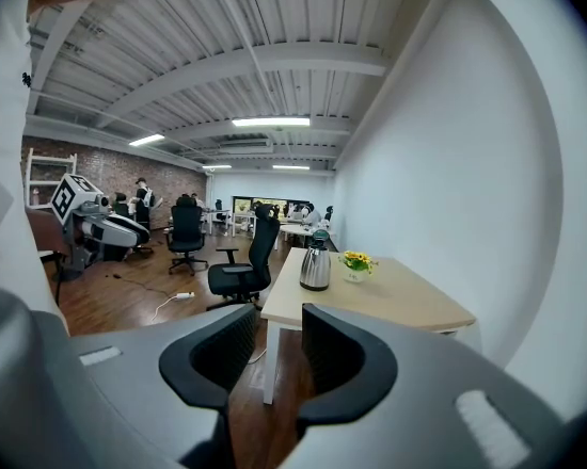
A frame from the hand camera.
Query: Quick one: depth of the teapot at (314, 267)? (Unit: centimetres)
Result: 76.1 centimetres
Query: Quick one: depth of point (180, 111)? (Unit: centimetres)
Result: 234.8 centimetres
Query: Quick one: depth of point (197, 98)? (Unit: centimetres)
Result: 205.6 centimetres
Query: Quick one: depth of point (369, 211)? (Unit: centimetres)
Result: 224.8 centimetres
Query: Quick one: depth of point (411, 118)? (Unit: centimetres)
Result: 109.7 centimetres
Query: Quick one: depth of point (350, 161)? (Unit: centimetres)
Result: 334.9 centimetres
